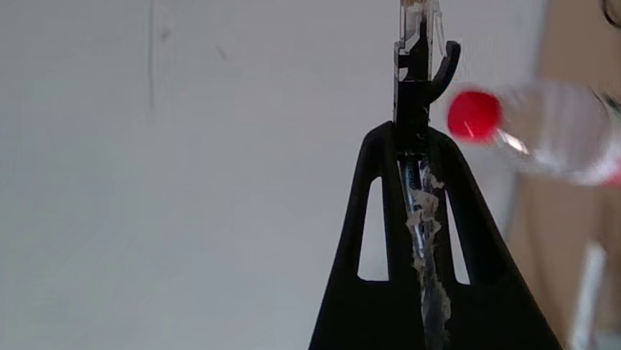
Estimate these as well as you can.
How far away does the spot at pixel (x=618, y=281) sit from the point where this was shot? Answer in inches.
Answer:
It's roughly 15.4 inches from the lens.
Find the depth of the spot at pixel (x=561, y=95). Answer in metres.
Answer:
0.285 metres from the camera.
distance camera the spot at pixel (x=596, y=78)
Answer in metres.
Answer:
It's 0.435 metres away.
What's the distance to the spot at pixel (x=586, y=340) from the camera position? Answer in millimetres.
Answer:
Looks like 414 millimetres.
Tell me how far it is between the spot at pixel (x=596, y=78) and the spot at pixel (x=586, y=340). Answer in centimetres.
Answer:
I'd say 25.7 centimetres.
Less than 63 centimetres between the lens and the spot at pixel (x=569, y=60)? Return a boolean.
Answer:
true
